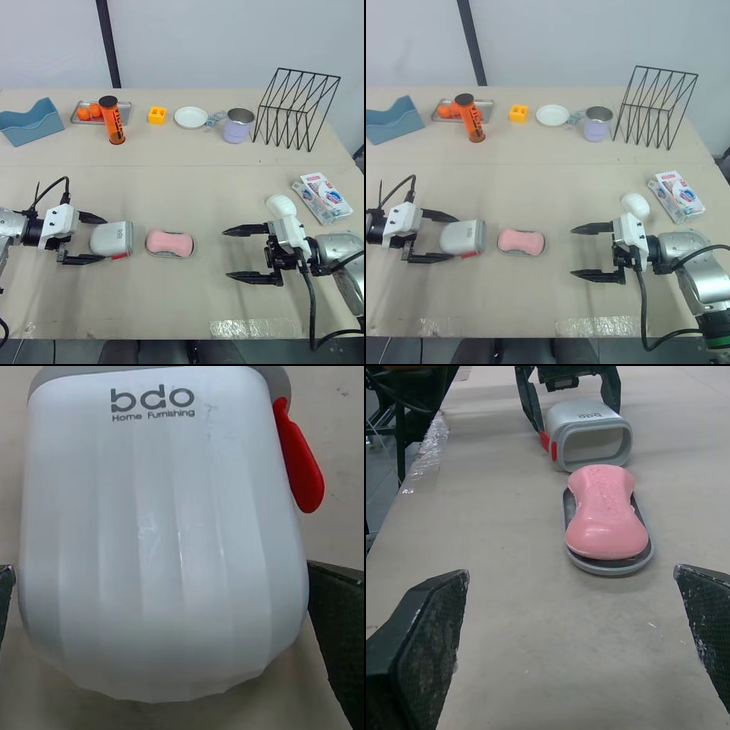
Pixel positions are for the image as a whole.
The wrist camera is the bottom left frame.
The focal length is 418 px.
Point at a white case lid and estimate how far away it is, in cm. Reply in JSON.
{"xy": [158, 539], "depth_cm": 8.0}
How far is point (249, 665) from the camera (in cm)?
7.6
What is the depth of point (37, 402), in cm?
10.1
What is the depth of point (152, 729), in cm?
9.7
